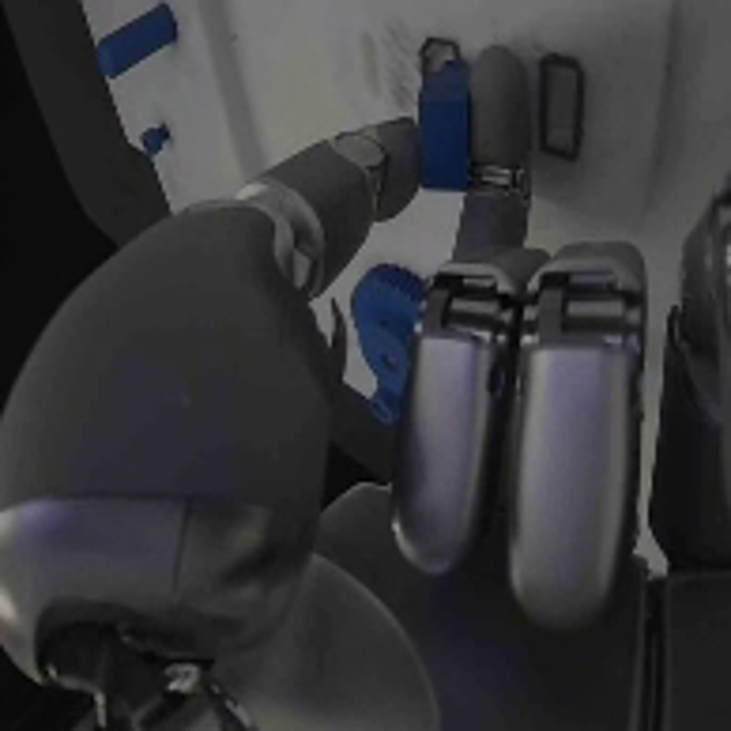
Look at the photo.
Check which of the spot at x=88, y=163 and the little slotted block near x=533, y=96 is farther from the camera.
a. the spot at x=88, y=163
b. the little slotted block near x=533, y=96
a
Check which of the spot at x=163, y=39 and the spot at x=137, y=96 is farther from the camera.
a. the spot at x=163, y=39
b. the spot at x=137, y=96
b
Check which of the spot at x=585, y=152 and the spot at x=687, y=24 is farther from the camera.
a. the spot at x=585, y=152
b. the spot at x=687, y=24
a
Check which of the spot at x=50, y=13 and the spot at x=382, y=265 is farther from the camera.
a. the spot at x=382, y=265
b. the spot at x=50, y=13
b
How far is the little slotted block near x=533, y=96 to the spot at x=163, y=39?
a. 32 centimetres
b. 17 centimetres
b
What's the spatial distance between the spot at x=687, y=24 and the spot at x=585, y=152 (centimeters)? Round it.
4 centimetres
